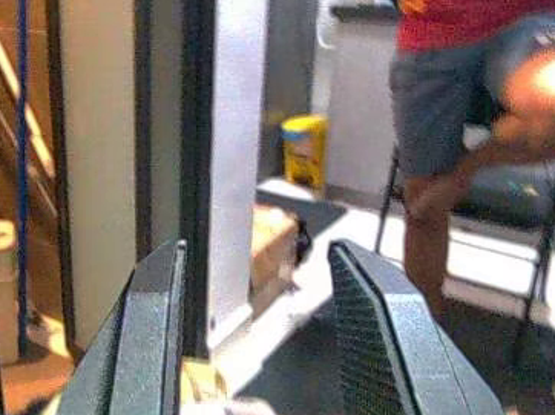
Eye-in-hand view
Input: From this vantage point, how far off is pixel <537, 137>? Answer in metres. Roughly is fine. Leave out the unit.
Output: 1.2
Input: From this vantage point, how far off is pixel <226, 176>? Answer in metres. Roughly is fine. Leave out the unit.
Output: 1.3
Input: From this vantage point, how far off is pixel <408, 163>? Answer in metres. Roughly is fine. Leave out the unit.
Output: 1.5
